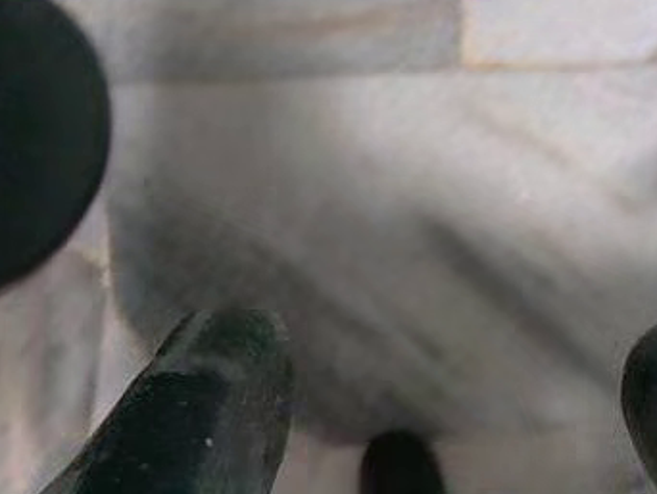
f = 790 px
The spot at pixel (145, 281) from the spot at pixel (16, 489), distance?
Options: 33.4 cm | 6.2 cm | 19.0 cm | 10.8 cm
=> 19.0 cm
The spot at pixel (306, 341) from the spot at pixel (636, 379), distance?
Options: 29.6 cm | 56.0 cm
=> 56.0 cm
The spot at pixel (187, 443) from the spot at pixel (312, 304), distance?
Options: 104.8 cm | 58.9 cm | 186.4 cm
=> 58.9 cm
